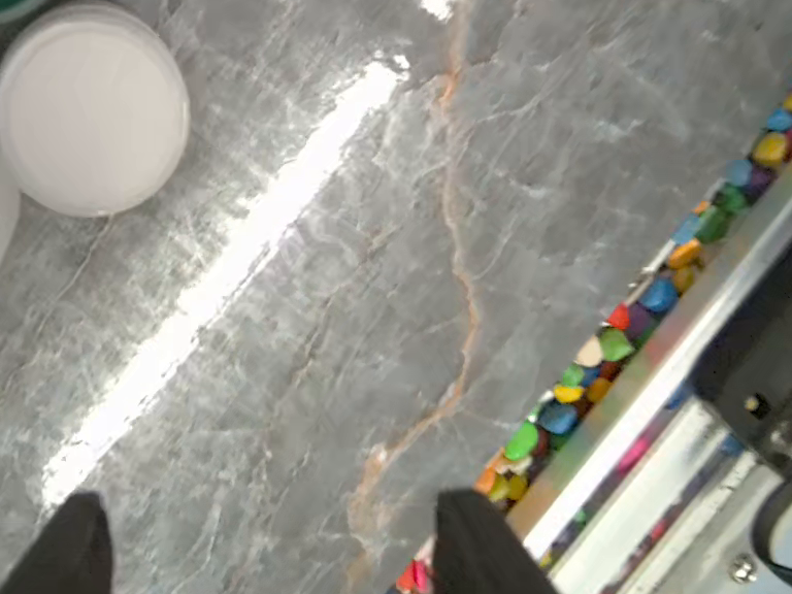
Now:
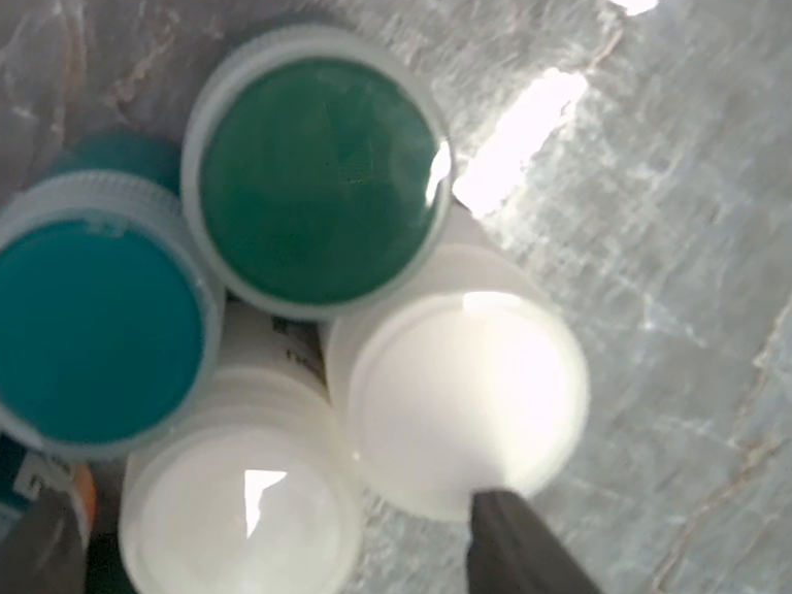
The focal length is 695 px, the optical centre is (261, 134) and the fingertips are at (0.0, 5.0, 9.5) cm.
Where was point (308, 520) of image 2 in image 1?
out of view
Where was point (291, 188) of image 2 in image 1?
out of view
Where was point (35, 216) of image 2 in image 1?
out of view
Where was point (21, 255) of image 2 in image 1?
out of view
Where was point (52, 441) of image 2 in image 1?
out of view
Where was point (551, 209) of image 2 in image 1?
[210, 21]
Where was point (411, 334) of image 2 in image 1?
[44, 52]
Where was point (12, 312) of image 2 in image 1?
out of view
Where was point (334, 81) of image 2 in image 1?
out of view
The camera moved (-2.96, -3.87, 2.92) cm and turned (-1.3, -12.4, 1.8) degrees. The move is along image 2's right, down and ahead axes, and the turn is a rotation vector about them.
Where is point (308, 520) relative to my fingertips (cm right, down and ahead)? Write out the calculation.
Match in image 1: out of view, so can't triangulate
Estimated depth ≈ 9.4 cm
Right of the camera ≈ 0.6 cm
Down from the camera ≈ 4.9 cm
From the fingertips = (right, down, depth) − fingertips = (0.6, 4.9, 9.4) − (0.0, 5.0, 9.5) = (0.6, -0.1, -0.1) cm
Between the fingers? yes
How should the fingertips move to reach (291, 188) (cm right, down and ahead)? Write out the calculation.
Match in image 1: out of view, so can't triangulate
Estimated depth ≈ 8.3 cm
Right of the camera = (x − centre x) × depth / focal length = (291 − 261) × 8.3 / 695 = 0.4 cm
Down from the camera = (y − centre y) × depth / focal length = (188 − 134) × 8.3 / 695 = 0.6 cm
From the fingertips = (right, down, depth) − fingertips = (0.4, 0.6, 8.3) − (0.0, 5.0, 9.5) = (0.4, -4.4, -1.2) cm
Between the fingers? no
